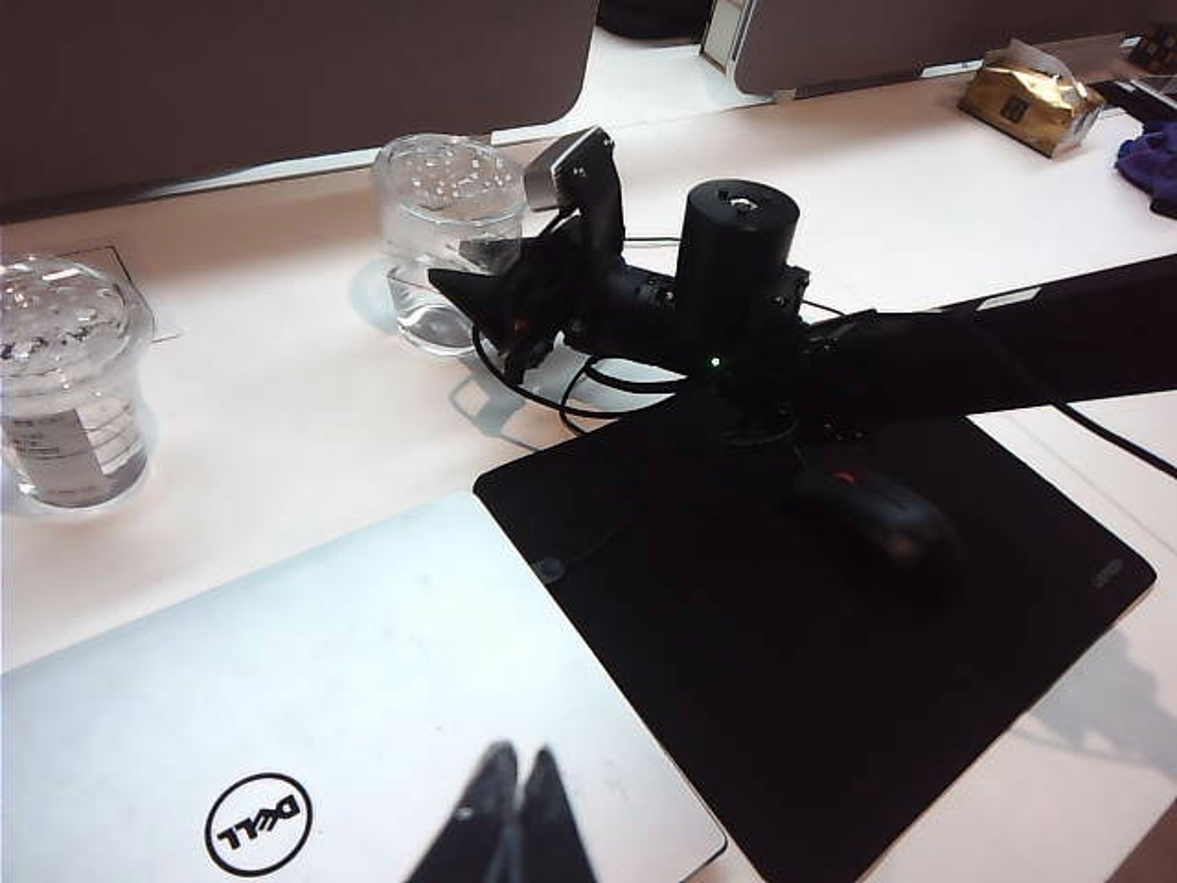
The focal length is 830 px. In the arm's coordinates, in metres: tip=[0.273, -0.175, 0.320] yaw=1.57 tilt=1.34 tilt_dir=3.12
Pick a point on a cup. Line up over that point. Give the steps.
Cup: at (447, 241)
Spot straight below the gripper: below the image
Error right in the image ~ -0.067 m
Error up in the image ~ 0.396 m
Image right, in the arm's axes = (cos(yaw), sin(yaw)) = (cos(1.57), sin(1.57)) = (0.001, 1.000)
Image up, in the arm's axes = (-sin(yaw), cos(yaw)) = (-1.000, 0.001)
Move = error right * image right + error up * image up = -0.067 * (0.001, 1.000) + 0.396 * (-1.000, 0.001) = (-0.396, -0.067) m
New position = tip + move = (0.273, -0.175) + (-0.396, -0.067) = (-0.123, -0.242) m
Distance to move = sqrt((-0.396)**2 + (-0.067)**2) = 0.402 m
Lined up before the move (within 0.02 m)? 0.402 >= 0.02, so no
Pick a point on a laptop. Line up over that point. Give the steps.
Laptop: at (276, 736)
Spot straight below the gripper: below the image
Error right in the image ~ -0.097 m
Error up in the image ~ 0.134 m
Image right, in the arm's axes = (cos(yaw), sin(yaw)) = (cos(1.57), sin(1.57)) = (0.001, 1.000)
Image up, in the arm's axes = (-sin(yaw), cos(yaw)) = (-1.000, 0.001)
Move = error right * image right + error up * image up = -0.097 * (0.001, 1.000) + 0.134 * (-1.000, 0.001) = (-0.134, -0.097) m
New position = tip + move = (0.273, -0.175) + (-0.134, -0.097) = (0.139, -0.272) m
Distance to move = sqrt((-0.134)**2 + (-0.097)**2) = 0.165 m
Lined up before the move (within 0.02 m)? 0.165 >= 0.02, so no
